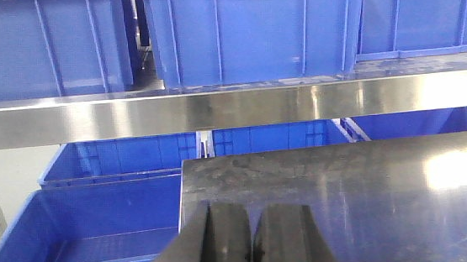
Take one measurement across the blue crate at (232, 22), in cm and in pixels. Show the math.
Real size: about 32.5 cm
Opposite edges: (149, 28), (359, 15)
Size in pixels = sqrt((359 - 149)^2 + (28 - 15)^2) = 210 px
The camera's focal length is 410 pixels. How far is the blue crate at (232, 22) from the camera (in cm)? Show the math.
Distance = focal length * real size / size in pixels = 410 * 32.5 / 210 = 63.5 cm
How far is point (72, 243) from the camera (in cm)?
117.5
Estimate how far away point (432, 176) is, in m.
0.56
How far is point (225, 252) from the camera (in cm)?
9.8
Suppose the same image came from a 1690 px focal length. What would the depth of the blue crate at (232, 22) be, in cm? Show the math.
Distance = focal length * real size / size in pixels = 1690 * 32.5 / 210 = 261.5 cm
